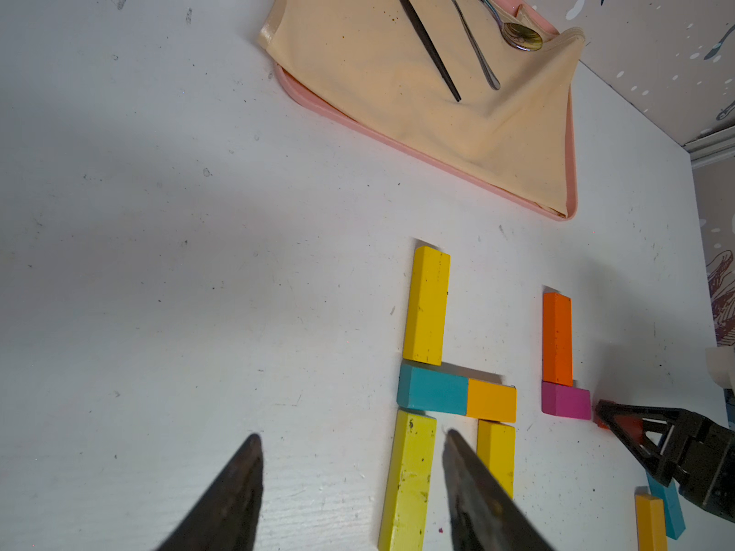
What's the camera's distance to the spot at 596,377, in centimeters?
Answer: 38.6 centimeters
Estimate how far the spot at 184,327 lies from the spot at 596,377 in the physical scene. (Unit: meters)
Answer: 0.441 meters
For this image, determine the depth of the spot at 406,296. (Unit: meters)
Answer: 0.266 meters
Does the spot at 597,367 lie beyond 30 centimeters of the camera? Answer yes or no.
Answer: Yes
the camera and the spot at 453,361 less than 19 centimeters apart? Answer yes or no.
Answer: No
